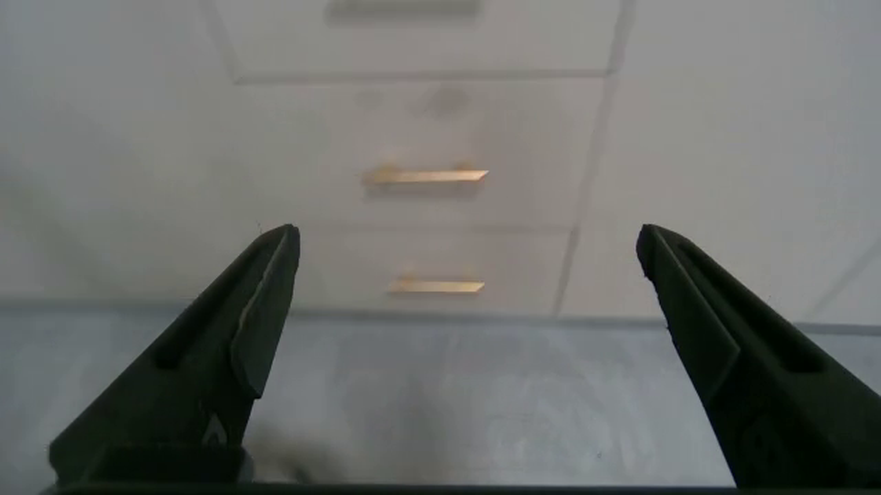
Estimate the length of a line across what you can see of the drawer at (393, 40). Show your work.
Actual size ≈ 39.5 cm
Opposite edges: (215, 40), (611, 40)
Size in pixels = 611 - 215 = 396 px
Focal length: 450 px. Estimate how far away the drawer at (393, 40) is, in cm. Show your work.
Depth = focal length * actual size / size in pixels = 450 * 39.5 / 396 = 44.9 cm
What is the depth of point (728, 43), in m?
0.429
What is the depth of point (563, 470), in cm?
64.5
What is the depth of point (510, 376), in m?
0.747
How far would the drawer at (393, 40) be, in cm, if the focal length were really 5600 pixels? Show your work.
Depth = focal length * actual size / size in pixels = 5600 * 39.5 / 396 = 558.6 cm
